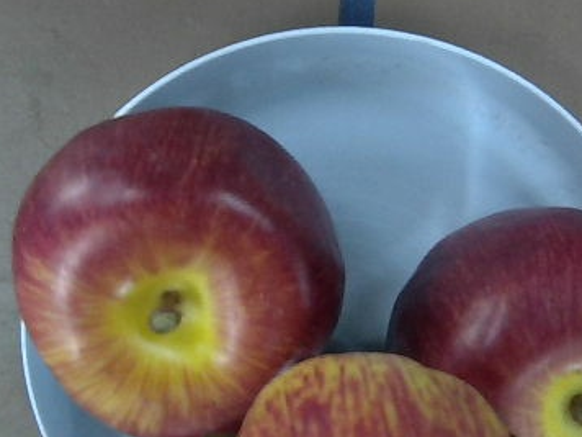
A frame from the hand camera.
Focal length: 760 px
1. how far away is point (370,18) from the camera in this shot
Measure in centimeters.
21.0
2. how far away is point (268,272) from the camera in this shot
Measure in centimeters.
15.7
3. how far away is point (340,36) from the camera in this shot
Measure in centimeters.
19.1
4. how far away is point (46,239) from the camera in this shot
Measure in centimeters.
16.0
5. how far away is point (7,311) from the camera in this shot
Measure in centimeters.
23.9
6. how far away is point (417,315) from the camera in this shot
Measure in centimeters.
17.9
